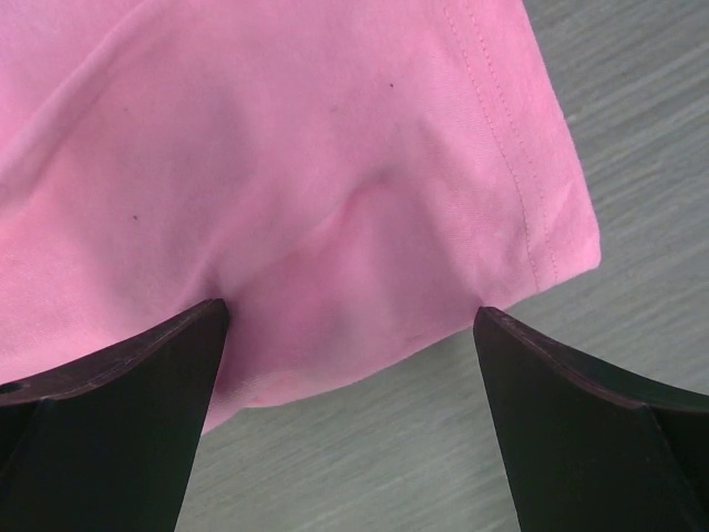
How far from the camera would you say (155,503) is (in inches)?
3.96

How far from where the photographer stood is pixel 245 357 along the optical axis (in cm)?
15.3

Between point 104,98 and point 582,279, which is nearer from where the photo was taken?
point 104,98

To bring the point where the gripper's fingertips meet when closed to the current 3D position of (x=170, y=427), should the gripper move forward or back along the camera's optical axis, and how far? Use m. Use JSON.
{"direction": "back", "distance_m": 0.042}

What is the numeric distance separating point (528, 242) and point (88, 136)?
0.145 m

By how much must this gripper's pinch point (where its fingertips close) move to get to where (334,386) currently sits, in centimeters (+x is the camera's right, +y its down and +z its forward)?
(-0.5, 2.7, 1.2)

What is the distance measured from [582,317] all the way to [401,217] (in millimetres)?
85

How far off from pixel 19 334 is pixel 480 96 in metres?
0.169

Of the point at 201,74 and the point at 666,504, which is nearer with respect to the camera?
the point at 666,504

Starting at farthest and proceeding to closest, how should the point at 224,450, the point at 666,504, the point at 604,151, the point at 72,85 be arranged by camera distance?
the point at 224,450, the point at 604,151, the point at 72,85, the point at 666,504

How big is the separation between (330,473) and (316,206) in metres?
0.112

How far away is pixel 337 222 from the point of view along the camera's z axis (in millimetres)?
144

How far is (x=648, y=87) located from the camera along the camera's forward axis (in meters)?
0.144

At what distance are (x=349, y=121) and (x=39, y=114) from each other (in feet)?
0.300

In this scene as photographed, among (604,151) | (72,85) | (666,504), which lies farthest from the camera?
(604,151)

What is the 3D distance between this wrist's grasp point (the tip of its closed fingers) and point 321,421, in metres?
0.050

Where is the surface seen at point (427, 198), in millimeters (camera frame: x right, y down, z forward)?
(23, -22, 141)

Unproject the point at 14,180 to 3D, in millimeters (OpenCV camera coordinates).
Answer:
(-104, -26, 131)

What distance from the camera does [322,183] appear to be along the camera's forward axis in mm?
139

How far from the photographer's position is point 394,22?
0.127 meters

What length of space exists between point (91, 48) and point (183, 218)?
54 mm

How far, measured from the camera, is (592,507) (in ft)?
0.259

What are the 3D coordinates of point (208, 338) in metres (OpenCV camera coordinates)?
(-0.046, 0.023, 0.134)

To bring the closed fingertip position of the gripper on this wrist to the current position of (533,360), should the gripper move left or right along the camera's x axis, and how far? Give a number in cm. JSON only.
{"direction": "right", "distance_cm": 4.5}

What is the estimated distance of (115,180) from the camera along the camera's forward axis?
135 millimetres

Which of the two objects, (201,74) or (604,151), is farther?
(604,151)

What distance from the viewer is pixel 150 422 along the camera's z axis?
0.319ft
